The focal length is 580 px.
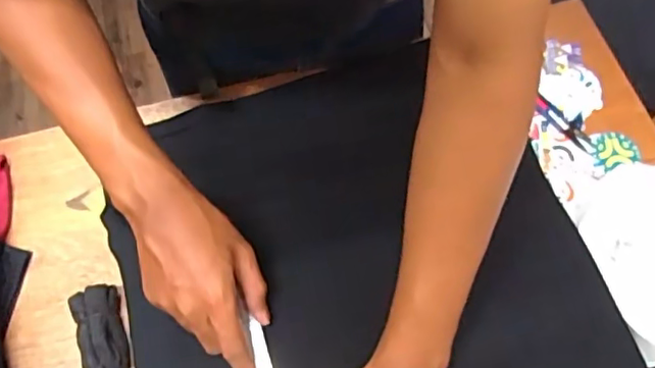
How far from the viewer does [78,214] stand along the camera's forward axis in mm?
673

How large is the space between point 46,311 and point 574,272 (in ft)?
1.761

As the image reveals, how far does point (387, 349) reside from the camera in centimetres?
44.8

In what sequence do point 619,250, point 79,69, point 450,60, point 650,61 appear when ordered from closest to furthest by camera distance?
point 450,60 → point 79,69 → point 619,250 → point 650,61

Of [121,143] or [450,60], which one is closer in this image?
[450,60]

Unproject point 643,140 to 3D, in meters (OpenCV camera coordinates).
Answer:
(0.374, -0.052, 0.682)

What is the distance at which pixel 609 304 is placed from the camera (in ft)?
1.692

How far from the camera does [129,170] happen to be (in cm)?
45.6

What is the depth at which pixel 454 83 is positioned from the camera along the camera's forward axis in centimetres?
37.6

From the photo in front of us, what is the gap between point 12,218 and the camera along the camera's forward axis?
0.667 m

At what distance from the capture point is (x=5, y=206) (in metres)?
0.668

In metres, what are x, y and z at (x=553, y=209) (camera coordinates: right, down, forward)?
(0.215, 0.024, 0.550)

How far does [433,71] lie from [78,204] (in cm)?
47.2

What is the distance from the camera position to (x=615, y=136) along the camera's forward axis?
692 millimetres

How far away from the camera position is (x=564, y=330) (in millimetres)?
501

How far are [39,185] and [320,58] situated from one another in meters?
0.366

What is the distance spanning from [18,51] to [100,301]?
0.268 meters

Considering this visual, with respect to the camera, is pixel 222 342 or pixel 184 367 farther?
pixel 184 367

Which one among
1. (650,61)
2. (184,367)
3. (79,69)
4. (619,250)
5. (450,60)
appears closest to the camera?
(450,60)

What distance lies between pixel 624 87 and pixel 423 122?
431 millimetres

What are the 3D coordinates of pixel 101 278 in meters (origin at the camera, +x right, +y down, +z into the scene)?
(-0.247, 0.103, 0.638)

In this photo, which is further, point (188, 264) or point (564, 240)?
point (564, 240)

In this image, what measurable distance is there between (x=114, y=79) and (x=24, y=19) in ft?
0.253
